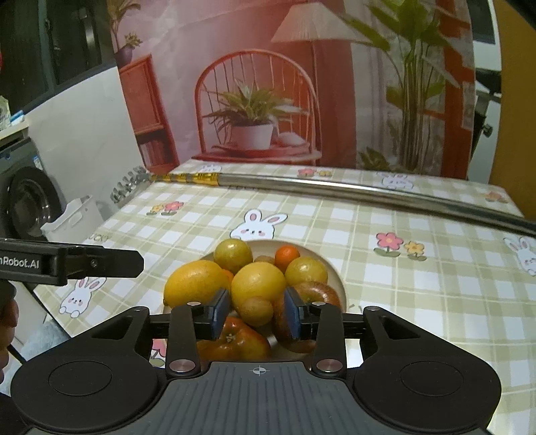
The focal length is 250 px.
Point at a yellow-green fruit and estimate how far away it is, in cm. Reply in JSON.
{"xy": [304, 269], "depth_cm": 25.1}
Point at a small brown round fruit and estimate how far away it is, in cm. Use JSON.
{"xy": [255, 312], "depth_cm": 19.9}
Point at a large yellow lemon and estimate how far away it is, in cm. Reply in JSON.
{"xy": [196, 281], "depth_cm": 21.5}
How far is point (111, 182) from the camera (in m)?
1.322
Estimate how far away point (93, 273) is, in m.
0.133
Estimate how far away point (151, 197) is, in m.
0.568
